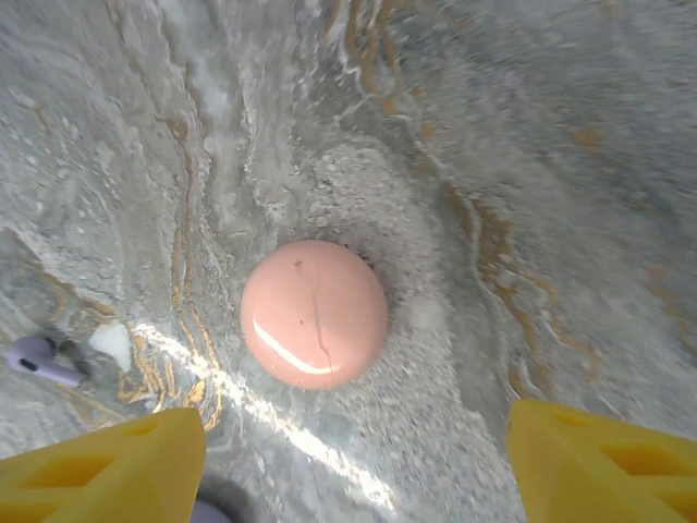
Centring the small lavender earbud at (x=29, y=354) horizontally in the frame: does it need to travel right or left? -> right
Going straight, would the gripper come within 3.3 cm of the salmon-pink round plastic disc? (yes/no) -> yes
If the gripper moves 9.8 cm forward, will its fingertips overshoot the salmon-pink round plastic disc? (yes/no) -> yes
